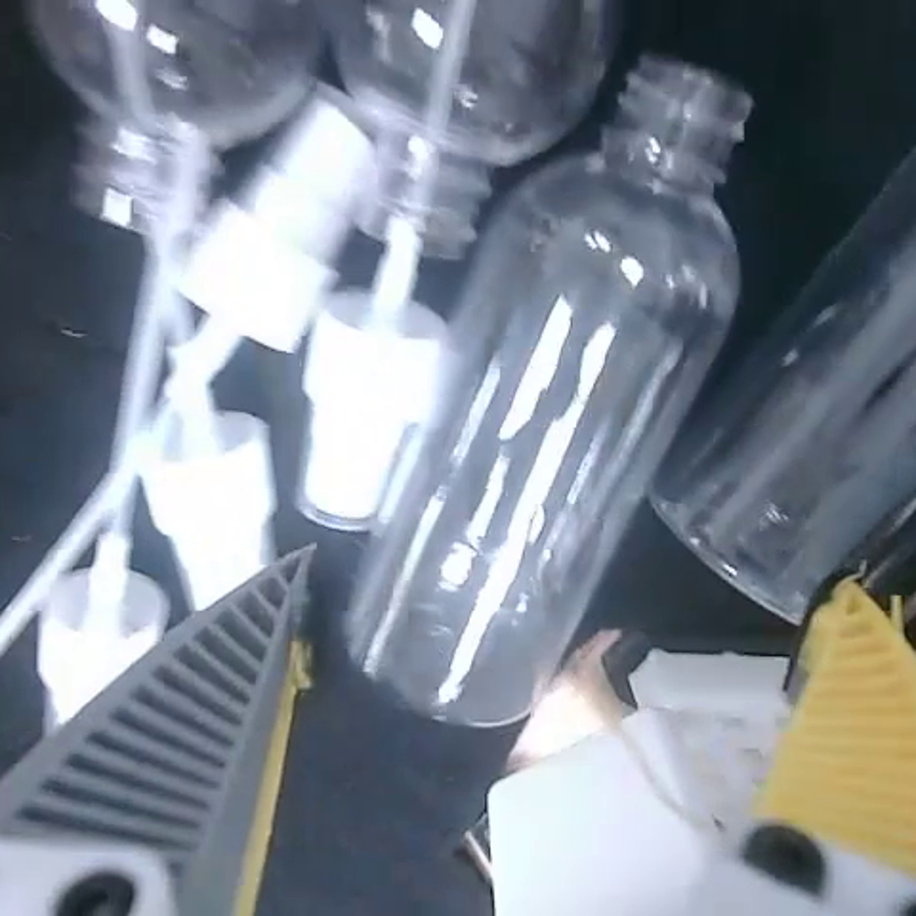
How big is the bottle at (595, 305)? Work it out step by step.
True size ≈ 11.9 cm
Edges: (399, 698), (711, 75)
Size in the image = √((711 − 399)² + (698 − 75)²) = 697 px
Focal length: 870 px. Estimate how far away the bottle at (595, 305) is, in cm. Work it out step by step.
Distance from the camera = focal length × true size / size in the image = 870 × 11.9 / 697 = 14.9 cm
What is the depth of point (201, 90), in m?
0.132
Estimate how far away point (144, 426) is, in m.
0.175
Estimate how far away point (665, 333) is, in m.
0.138
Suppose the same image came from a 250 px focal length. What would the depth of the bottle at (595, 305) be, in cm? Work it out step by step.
Distance from the camera = focal length × true size / size in the image = 250 × 11.9 / 697 = 4.3 cm
